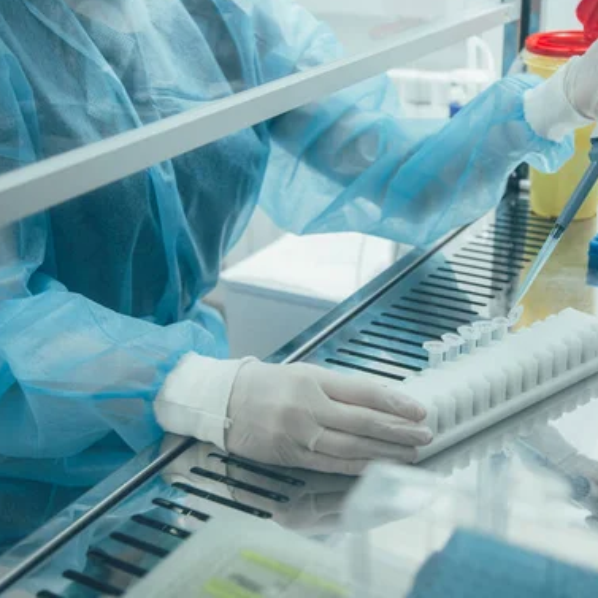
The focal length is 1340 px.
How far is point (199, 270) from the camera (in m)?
1.444
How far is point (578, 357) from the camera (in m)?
1.194
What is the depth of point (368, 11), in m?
1.338
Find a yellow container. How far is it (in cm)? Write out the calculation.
Pixel: (570, 170)
Opposite edges: (548, 56), (576, 219)
Size in pixels = sqrt((576 - 548)**2 + (219 - 56)**2) = 165 px
True size ~ 19.3 cm
Depth = focal length * true size / size in pixels = 1340 * 19.3 / 165 = 156.7 cm
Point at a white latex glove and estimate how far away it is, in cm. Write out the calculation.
Pixel: (319, 419)
Opposite edges: (227, 408), (430, 433)
Size in pixels = sqrt((430 - 227)**2 + (433 - 408)**2) = 205 px
True size ~ 16.4 cm
Depth = focal length * true size / size in pixels = 1340 * 16.4 / 205 = 107.2 cm
